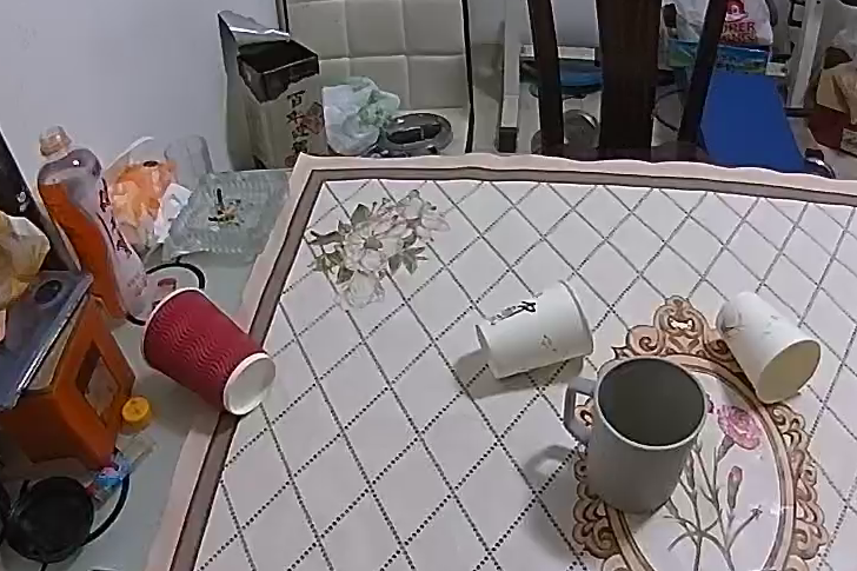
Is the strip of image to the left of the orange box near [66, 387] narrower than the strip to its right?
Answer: yes
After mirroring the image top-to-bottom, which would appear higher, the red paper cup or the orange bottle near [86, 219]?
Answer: the red paper cup
